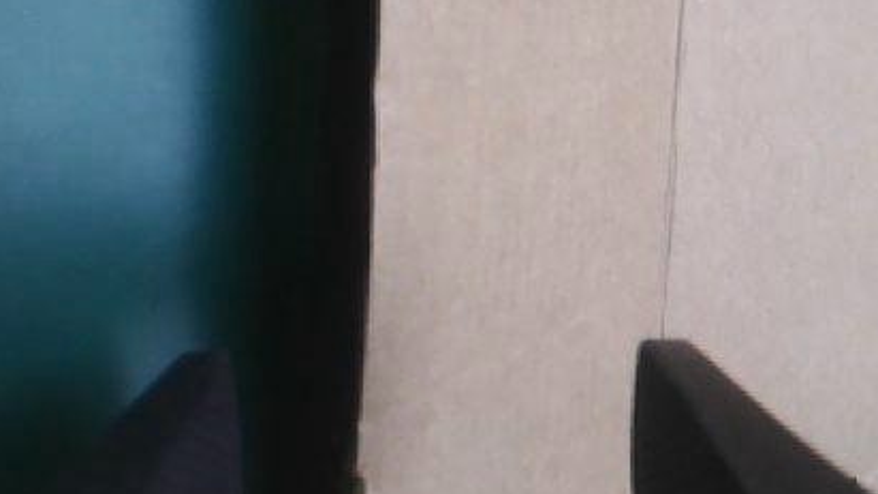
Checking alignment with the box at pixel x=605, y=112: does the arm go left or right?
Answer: right
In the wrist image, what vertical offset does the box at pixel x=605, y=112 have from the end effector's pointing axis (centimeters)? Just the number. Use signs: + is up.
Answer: +0.9
